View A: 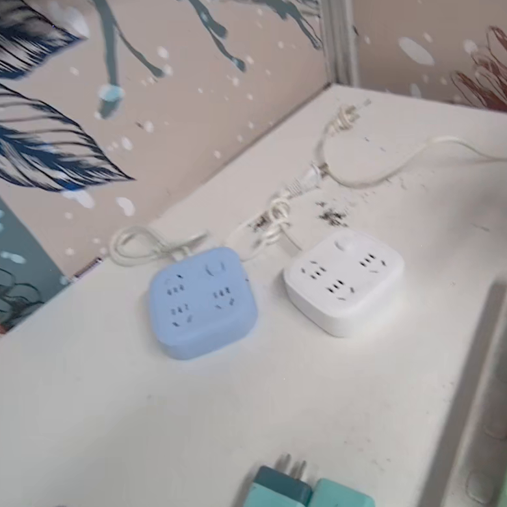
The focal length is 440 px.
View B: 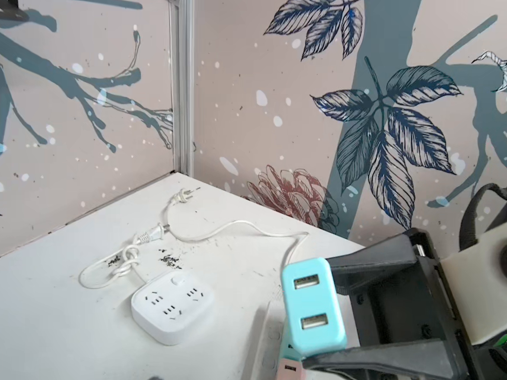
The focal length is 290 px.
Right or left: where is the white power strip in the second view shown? left
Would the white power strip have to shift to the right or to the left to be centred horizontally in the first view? left
